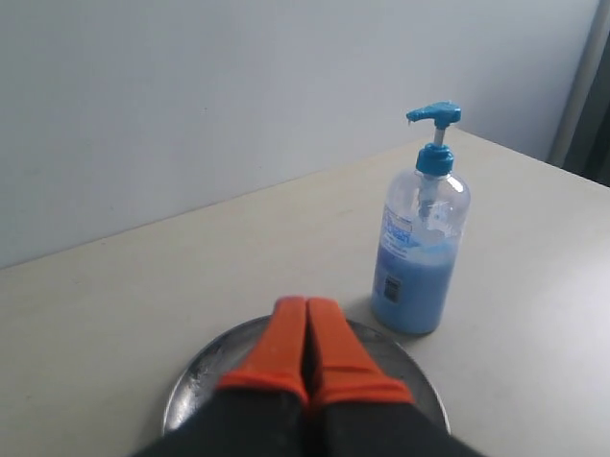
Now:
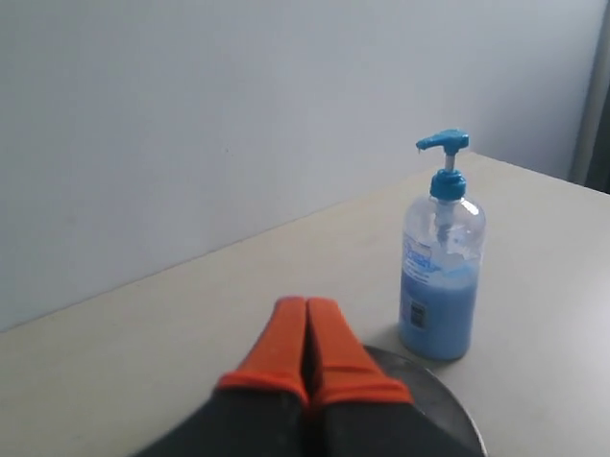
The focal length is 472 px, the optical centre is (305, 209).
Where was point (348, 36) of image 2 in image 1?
out of view
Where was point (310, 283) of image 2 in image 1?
[286, 250]
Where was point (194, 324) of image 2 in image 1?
[163, 285]
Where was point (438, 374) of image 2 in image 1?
[407, 348]
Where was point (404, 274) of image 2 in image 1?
[382, 248]
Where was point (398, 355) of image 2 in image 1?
[369, 328]
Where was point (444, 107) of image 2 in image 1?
[434, 79]
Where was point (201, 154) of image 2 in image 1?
[179, 108]
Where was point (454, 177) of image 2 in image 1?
[442, 152]
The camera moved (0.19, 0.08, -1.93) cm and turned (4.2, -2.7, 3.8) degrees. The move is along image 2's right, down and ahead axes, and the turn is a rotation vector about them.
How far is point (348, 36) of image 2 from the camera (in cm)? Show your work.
In image 1: out of view, so can't triangulate
Depth by eye ≈ 76.5 cm
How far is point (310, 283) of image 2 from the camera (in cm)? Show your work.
In image 1: (286, 250)
Lens distortion: small
Corrected for the turn = (286, 250) rotated by (-4.2, 2.7, -3.8) degrees = (312, 286)
Shift in y = 286 - 283 = 3 px, too small to triangulate
Depth by eye ≈ 68.5 cm
